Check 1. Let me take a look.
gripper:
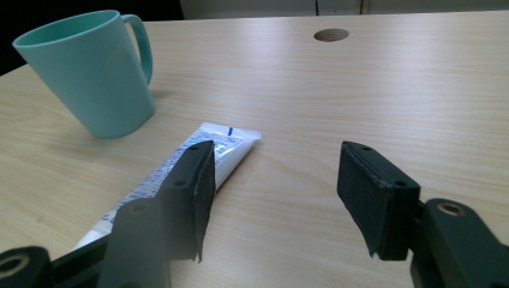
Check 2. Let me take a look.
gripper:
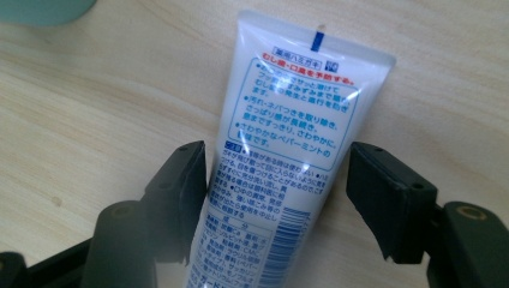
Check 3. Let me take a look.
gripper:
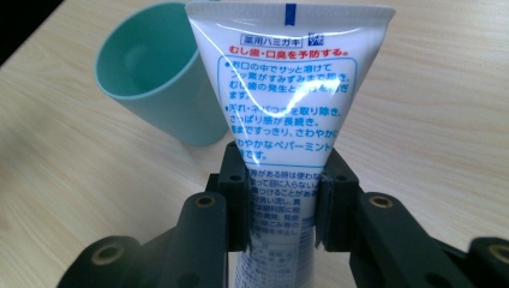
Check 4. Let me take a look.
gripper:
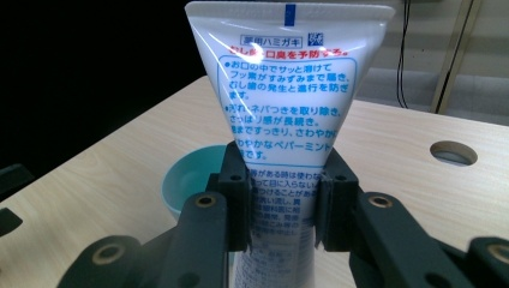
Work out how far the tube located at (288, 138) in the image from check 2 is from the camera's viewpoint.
The tube located at (288, 138) in the image from check 2 sits about 0.092 m away.
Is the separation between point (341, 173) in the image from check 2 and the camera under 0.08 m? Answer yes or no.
no
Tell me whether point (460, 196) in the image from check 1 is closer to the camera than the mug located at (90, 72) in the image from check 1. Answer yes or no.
yes
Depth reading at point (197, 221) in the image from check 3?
It's about 0.062 m away.
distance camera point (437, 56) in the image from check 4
Its depth is about 1.170 m.
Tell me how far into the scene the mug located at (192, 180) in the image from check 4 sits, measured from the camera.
Roughly 0.270 m.
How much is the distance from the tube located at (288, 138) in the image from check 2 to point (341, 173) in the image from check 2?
The distance is about 0.038 m.
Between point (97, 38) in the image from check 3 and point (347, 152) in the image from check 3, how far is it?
~0.372 m
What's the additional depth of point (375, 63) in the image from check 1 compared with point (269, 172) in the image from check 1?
Point (375, 63) in the image from check 1 is farther by 0.095 m.
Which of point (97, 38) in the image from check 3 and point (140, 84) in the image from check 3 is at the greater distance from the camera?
Point (97, 38) in the image from check 3, it's more distant.
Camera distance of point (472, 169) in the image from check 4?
I'd estimate 0.309 m.
